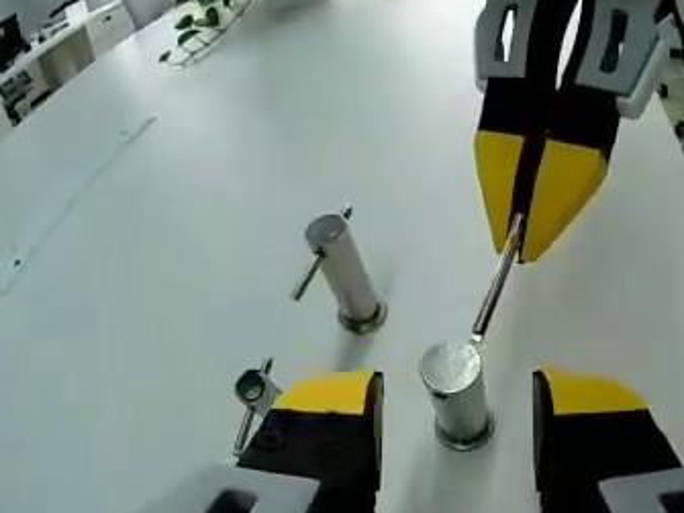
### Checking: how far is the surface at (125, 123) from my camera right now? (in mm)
That's 522 mm.

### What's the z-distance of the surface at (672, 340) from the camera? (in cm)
It's 16.4 cm away.

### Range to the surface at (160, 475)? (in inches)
Roughly 7.6 in.

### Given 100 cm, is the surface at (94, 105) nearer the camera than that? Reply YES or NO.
YES

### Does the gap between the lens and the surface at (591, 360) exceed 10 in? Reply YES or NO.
NO

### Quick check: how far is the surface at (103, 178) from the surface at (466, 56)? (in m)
approx 0.425 m

